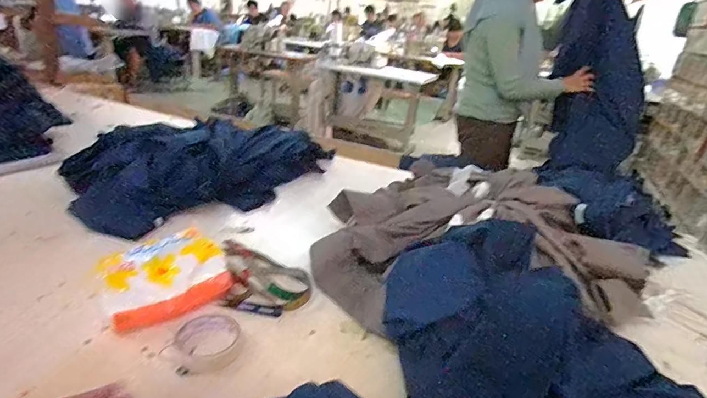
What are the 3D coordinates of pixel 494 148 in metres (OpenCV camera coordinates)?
(0.600, -0.215, 1.768)

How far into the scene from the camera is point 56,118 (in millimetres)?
1515

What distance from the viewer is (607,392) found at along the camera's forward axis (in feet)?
1.618

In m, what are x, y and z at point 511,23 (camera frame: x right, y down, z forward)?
(0.580, -0.645, 1.524)

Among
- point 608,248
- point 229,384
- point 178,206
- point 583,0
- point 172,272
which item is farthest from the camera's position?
point 583,0

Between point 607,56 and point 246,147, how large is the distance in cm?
143.6

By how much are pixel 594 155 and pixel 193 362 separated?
1.676 meters

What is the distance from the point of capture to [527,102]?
1.652m

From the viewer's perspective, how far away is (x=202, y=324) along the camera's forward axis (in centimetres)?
59.6

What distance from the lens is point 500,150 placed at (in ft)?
5.803

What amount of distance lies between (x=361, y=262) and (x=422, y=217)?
140mm

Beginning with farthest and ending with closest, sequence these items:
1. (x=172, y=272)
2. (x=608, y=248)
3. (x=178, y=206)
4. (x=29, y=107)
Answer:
(x=29, y=107) → (x=178, y=206) → (x=608, y=248) → (x=172, y=272)

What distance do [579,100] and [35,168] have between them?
6.107 feet

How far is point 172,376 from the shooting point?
1.753ft

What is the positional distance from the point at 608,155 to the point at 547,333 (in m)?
1.383

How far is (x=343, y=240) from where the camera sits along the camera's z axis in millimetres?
776

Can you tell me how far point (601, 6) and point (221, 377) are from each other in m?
1.788

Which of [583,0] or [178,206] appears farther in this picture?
[583,0]

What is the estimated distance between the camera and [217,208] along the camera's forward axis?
928mm

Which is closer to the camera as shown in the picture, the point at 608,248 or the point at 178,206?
the point at 608,248

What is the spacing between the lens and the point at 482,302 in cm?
56.7

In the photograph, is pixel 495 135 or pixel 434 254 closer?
pixel 434 254

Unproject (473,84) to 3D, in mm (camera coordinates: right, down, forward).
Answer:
(487, -464, 1676)
